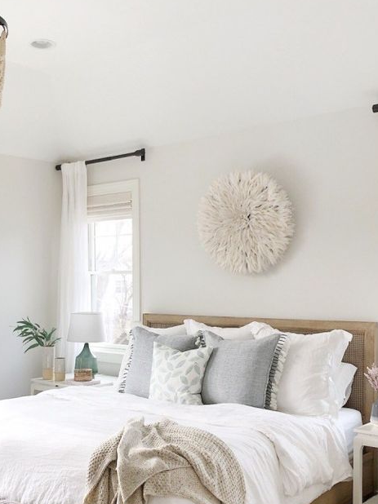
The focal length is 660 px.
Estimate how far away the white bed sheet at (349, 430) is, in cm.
377.0
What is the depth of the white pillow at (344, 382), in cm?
392.6
